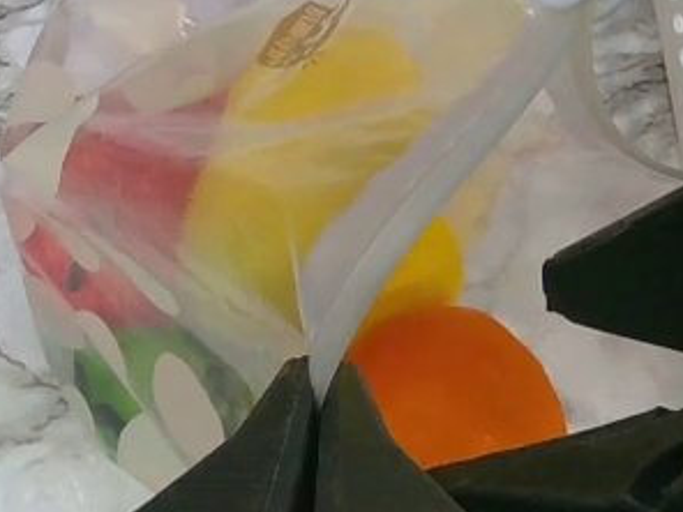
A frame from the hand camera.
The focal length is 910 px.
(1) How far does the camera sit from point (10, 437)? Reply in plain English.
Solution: Roughly 14.9in.
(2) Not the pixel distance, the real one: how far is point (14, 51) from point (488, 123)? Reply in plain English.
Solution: They're about 11.1in apart.
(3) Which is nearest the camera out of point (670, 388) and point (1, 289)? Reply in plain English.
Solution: That's point (1, 289).
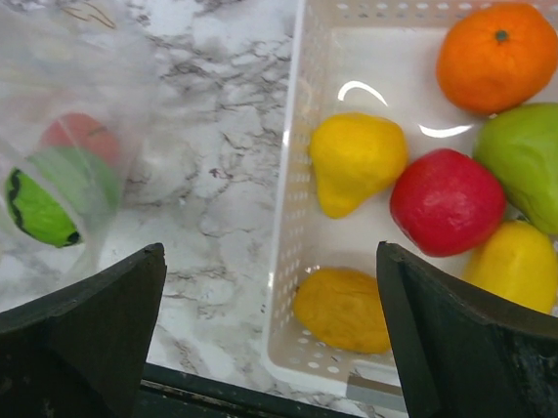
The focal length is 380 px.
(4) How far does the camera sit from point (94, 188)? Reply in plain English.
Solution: Roughly 12.4in.
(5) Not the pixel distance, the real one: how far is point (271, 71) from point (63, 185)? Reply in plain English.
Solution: They're about 7.8in apart.
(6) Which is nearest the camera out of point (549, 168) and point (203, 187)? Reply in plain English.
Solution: That's point (549, 168).
